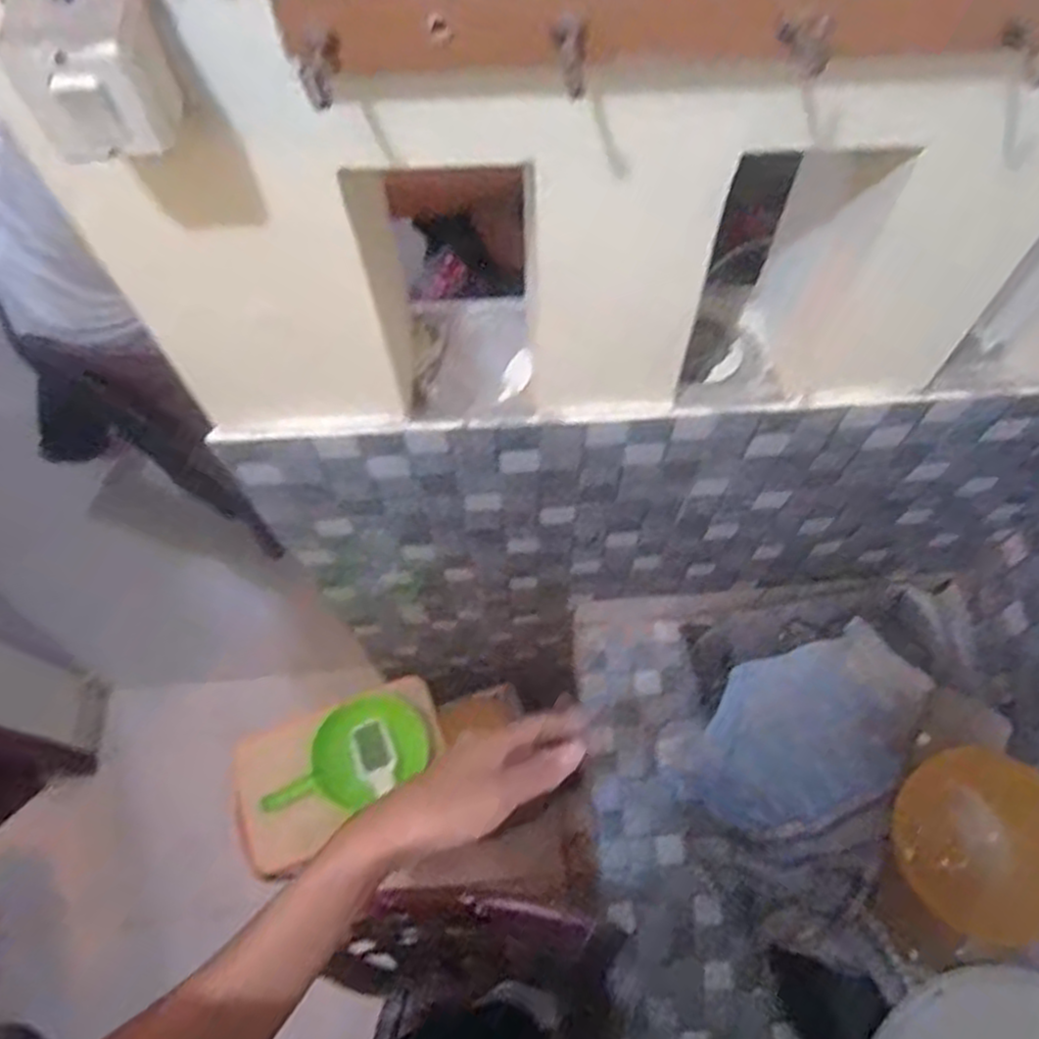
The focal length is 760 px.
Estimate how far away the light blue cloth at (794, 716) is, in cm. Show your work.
Opposite edges: (860, 618), (752, 839)
Actual size ≈ 35.0 cm
Apparent size = √((860 - 752)² + (839 - 618)²) = 246 px
Distance = focal length × actual size / apparent size = 760 × 35.0 / 246 = 108.1 cm
